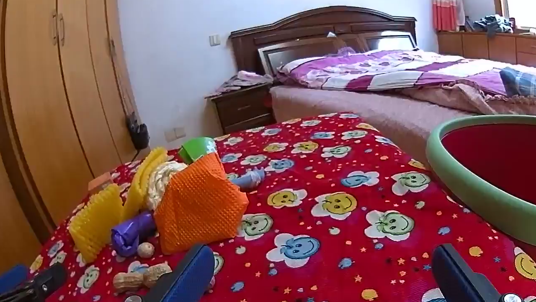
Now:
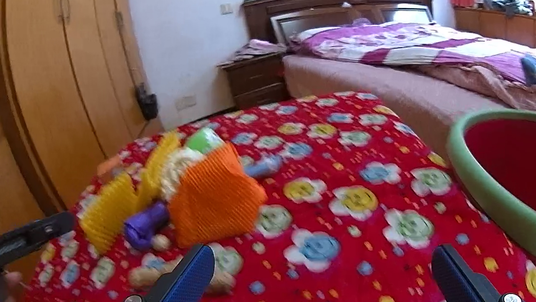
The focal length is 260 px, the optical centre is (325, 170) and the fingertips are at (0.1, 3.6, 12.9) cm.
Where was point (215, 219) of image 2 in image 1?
[199, 224]
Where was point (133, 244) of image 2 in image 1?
[119, 251]
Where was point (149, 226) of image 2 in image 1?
[135, 234]
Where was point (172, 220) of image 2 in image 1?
[157, 228]
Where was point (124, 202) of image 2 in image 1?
[112, 211]
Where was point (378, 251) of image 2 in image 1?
[359, 248]
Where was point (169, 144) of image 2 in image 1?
[157, 157]
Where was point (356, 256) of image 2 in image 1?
[337, 253]
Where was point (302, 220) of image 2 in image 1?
[283, 224]
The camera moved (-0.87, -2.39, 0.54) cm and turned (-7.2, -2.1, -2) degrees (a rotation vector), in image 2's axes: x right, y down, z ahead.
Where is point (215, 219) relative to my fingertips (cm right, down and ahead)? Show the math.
Same point in image 1: (199, 224)
Lens distortion: large, but it has little effect on this depth
Without the rotation = (199, 224) rotated by (7.2, 2.1, 2) degrees = (211, 186)
Disparity in y = 186 − 219 = -33 px
Pixels from centre = 186 − 170 = 16 px
Depth = (focal length × move down − pixels from centre × move ahead) / disparity = (260 × (-2.39) − 16 × 0.54) / (-33) = (-621.4 − 8.64) / (-33) = -630.04 / (-33) = 19.1 cm
Right of the camera ≈ -8.8 cm
Down from the camera ≈ 3.9 cm
From the fingertips = (right, down, depth) − fingertips = (-8.8, 3.9, 19.1) − (0.1, 3.6, 12.9) = (-8.9, 0.3, 6.2) cm
Between the fingers? no
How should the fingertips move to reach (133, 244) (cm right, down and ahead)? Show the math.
Same point in image 1: (119, 251)
Lens distortion: large, but it has little effect on this depth
Without the rotation = (119, 251) rotated by (7.2, 2.1, 2) degrees = (138, 208)
Disparity in y = 208 − 244 = -36 px
Pixels from centre = 208 − 170 = 38 px
Depth = (focal length × move down − pixels from centre × move ahead) / disparity = (260 × (-2.39) − 38 × 0.54) / (-36) = (-621.4 − 20.52) / (-36) = -641.92 / (-36) = 17.8 cm
Right of the camera ≈ -17.2 cm
Down from the camera ≈ 6.6 cm
From the fingertips = (right, down, depth) − fingertips = (-17.2, 6.6, 17.8) − (0.1, 3.6, 12.9) = (-17.3, 3.0, 4.9) cm
Between the fingers? no
